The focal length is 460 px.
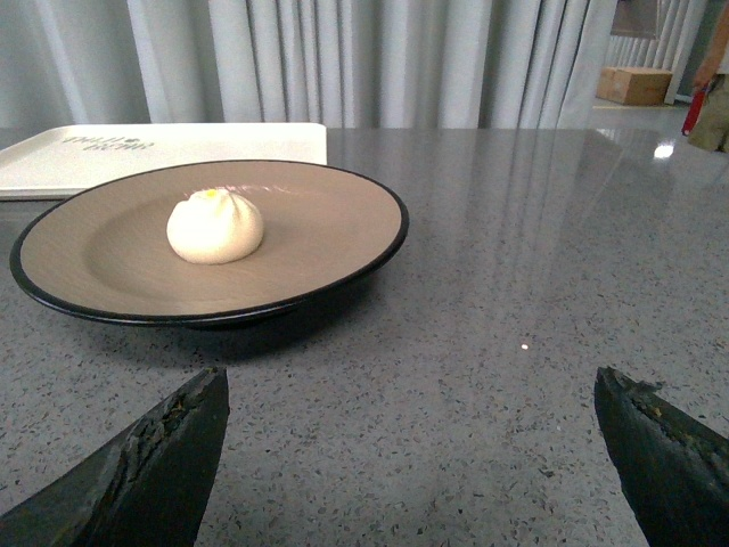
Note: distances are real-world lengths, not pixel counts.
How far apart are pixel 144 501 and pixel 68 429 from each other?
0.161m

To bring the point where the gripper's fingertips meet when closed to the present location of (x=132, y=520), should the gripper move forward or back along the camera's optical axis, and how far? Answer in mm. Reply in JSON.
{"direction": "back", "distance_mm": 34}

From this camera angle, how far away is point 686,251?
13.77 inches

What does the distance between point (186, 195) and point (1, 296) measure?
0.133 meters

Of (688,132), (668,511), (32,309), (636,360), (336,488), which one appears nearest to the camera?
(668,511)

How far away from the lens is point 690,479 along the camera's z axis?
0.243 ft

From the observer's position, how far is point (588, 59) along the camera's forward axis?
671 millimetres

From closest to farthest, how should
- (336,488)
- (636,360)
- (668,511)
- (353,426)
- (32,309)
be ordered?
(668,511) < (336,488) < (353,426) < (636,360) < (32,309)

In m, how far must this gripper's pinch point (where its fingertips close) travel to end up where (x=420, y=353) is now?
0.143

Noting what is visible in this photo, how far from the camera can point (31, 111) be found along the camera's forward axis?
69.8cm

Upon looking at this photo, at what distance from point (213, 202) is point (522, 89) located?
0.583 m

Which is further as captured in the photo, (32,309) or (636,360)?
(32,309)

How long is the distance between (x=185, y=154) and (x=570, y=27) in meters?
0.560

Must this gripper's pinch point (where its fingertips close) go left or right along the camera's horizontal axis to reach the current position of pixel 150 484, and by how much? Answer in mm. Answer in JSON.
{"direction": "left", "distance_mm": 41}

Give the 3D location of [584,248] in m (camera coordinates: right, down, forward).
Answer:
(0.171, -0.023, 0.350)

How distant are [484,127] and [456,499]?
0.667 m

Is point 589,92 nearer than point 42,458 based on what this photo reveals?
No

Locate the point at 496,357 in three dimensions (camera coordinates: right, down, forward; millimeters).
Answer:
(69, 41, 239)

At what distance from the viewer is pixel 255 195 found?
0.352 m

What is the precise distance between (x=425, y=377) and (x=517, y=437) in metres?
0.051

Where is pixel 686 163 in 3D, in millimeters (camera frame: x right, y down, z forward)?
(394, -141, 550)

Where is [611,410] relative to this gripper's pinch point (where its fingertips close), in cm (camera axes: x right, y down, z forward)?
(4.4, 0.5, -0.6)

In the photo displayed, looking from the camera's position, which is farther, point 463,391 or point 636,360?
point 636,360

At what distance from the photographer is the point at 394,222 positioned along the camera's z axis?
0.898 ft

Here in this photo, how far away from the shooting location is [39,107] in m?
0.700

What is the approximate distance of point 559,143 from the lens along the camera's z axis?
24.60 inches

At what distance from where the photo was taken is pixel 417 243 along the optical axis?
355 millimetres
